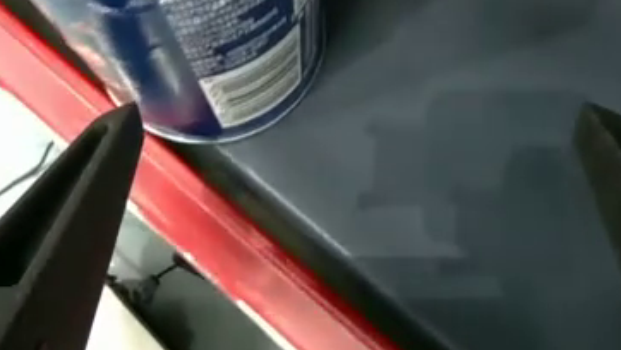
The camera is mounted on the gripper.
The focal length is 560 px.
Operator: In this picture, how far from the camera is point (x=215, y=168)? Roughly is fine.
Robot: Approximately 0.16 meters.
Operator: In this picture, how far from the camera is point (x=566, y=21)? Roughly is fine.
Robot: Approximately 0.17 meters.
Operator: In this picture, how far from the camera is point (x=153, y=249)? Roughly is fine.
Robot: Approximately 1.07 meters.
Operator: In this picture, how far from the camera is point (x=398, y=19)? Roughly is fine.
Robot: Approximately 0.17 meters.
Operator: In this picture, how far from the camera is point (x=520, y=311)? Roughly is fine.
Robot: Approximately 0.15 meters.
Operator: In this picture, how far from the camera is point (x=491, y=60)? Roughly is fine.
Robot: Approximately 0.16 meters.
